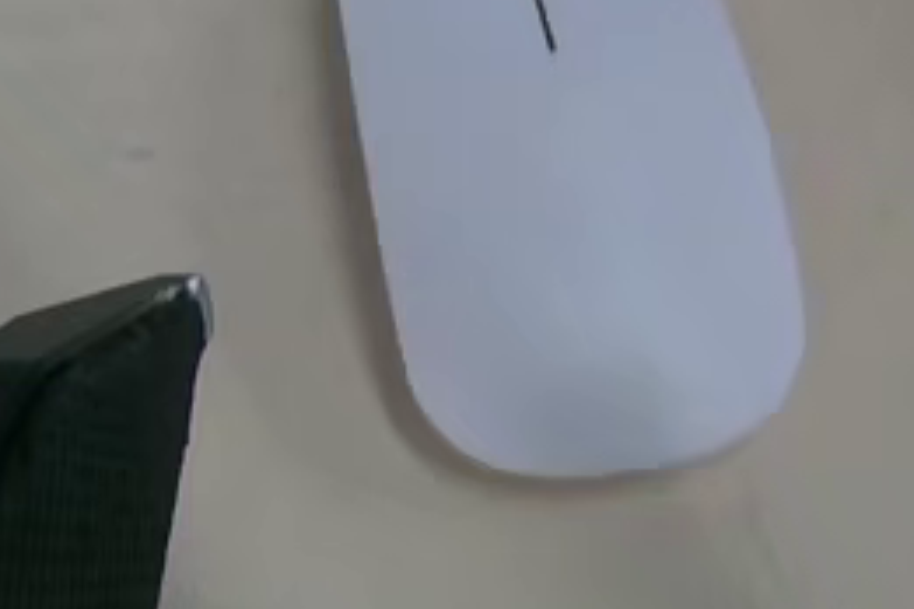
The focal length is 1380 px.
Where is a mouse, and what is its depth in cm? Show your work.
Pixel: (572, 173)
Opposite edges: (373, 195), (766, 124)
Size in the image = sqrt((766 - 373)^2 + (195 - 124)^2) = 399 px
Physical size: about 5.5 cm
Distance from the camera = focal length * physical size / size in the image = 1380 * 5.5 / 399 = 19.0 cm
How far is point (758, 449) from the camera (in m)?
0.172
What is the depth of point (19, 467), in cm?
6.8
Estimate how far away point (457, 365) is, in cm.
17.5
